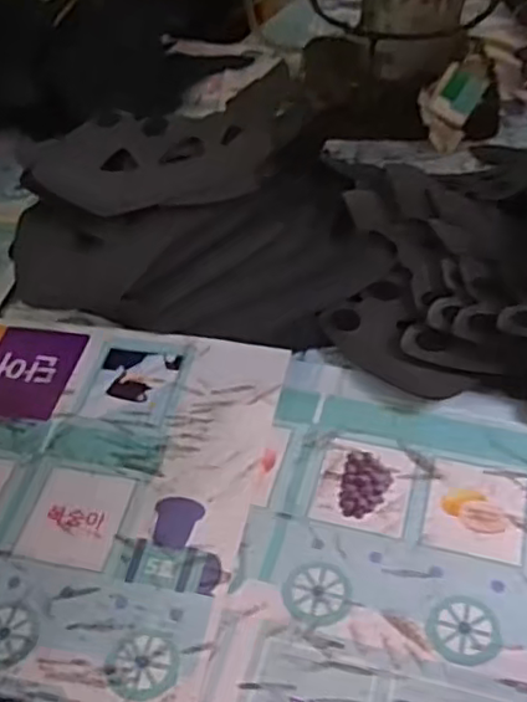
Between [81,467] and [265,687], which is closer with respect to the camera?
[265,687]

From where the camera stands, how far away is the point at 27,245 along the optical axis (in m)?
0.577

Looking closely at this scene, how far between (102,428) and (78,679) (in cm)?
17.4

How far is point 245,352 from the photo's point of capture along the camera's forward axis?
0.557 m

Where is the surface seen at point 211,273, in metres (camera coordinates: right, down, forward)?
(-0.041, -0.060, 0.591)

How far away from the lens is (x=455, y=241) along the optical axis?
58.6 cm

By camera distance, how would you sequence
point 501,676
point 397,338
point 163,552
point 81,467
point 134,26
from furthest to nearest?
point 134,26, point 397,338, point 81,467, point 163,552, point 501,676

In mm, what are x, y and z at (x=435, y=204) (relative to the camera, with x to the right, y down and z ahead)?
(141, -119, 614)

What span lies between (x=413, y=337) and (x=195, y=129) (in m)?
0.255

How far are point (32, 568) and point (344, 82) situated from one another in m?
0.633

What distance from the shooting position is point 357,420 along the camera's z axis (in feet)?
1.695

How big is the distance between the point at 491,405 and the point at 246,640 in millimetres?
236

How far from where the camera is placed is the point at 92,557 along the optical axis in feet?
1.454

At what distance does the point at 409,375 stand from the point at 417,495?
0.327ft

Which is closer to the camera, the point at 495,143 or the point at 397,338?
the point at 397,338

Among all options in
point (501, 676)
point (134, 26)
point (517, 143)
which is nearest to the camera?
point (501, 676)

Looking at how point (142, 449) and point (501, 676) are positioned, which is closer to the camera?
point (501, 676)

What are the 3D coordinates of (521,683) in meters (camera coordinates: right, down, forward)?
(0.137, 0.177, 0.382)

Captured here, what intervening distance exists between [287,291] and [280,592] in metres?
0.254

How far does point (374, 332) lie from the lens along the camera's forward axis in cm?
55.5

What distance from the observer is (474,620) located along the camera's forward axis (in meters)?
0.408

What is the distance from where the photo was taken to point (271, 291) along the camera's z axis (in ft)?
1.952

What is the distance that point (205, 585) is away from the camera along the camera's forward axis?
16.79 inches
